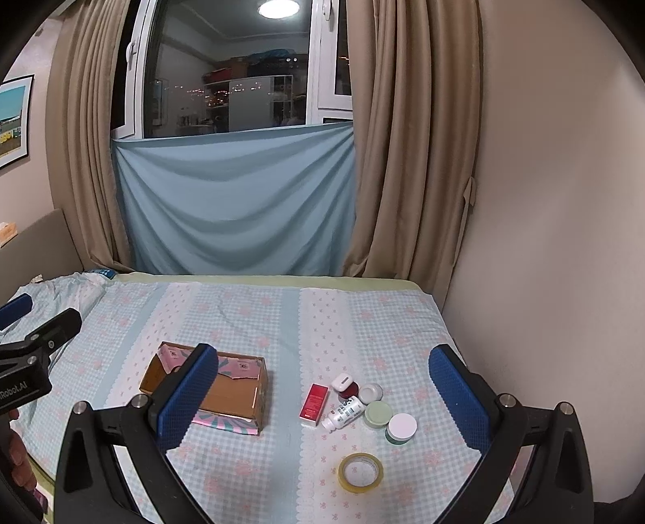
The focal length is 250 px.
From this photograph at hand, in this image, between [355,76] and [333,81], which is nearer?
[355,76]

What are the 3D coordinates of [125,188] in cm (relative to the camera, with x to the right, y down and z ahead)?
(-104.3, -40.6, 97.2)

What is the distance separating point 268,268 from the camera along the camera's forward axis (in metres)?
1.277

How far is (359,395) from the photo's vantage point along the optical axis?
0.555 metres

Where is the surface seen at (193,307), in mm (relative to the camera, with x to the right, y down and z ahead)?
(-486, 166, 833)

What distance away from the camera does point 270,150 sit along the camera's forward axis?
3.240ft

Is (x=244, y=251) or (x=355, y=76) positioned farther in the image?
(x=244, y=251)

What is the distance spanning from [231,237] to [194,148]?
48.5 cm

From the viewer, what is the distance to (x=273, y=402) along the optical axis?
1.820 feet

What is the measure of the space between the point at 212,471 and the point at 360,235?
94.5cm

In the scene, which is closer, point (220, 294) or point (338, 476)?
point (338, 476)

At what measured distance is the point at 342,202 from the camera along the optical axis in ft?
3.713

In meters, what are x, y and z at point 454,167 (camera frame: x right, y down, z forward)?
(0.487, -0.353, 0.781)

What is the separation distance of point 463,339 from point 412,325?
0.308 m

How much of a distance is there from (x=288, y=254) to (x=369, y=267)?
0.426 m

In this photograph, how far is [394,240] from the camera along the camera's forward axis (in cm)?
98.2

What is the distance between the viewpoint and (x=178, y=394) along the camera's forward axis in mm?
66

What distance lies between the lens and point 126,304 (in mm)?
794

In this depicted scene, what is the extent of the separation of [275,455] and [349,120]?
3.878 feet

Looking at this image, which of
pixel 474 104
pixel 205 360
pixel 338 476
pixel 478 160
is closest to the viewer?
pixel 205 360

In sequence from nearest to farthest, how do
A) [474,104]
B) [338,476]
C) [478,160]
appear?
[338,476] → [474,104] → [478,160]

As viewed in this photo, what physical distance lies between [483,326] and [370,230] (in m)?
0.586

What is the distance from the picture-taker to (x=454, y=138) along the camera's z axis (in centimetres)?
71.5
